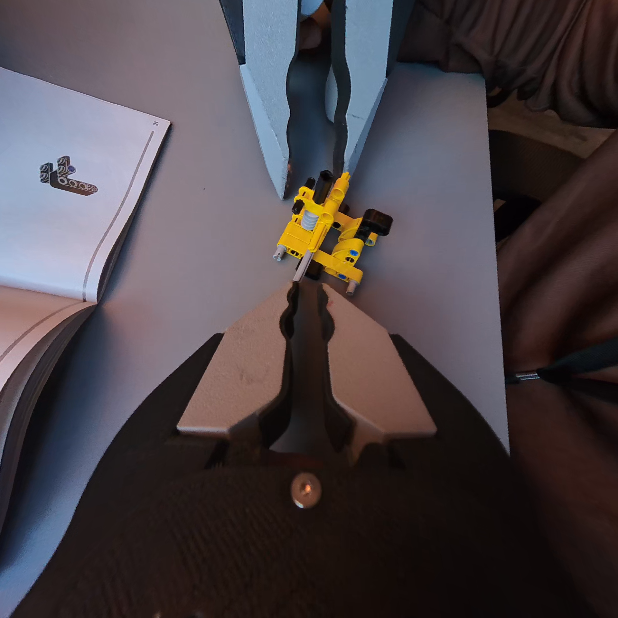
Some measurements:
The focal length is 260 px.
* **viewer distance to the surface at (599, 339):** 0.181 metres
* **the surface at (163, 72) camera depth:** 0.171 metres
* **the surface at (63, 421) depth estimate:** 0.114 metres
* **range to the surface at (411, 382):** 0.076 metres
